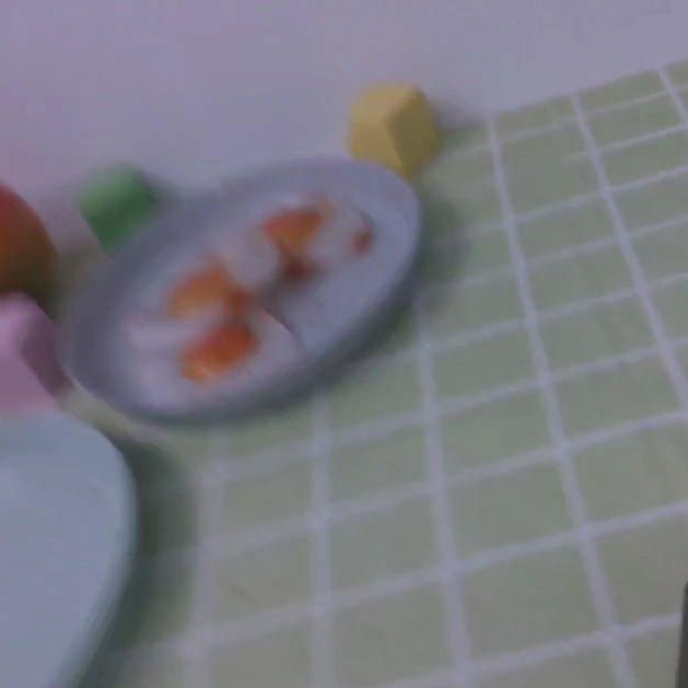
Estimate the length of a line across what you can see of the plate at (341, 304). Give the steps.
True size ≈ 17.9 cm
Edges: (74, 380), (418, 209)
Size in pixels = sqrt((418 - 74)^2 + (380 - 209)^2) = 384 px
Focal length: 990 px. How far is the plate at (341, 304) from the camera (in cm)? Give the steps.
Distance = focal length * true size / size in pixels = 990 * 17.9 / 384 = 46.1 cm
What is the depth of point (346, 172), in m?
0.522
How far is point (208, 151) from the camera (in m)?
0.570
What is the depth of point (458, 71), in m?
0.541
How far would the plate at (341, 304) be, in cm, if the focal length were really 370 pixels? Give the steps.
Distance = focal length * true size / size in pixels = 370 * 17.9 / 384 = 17.2 cm
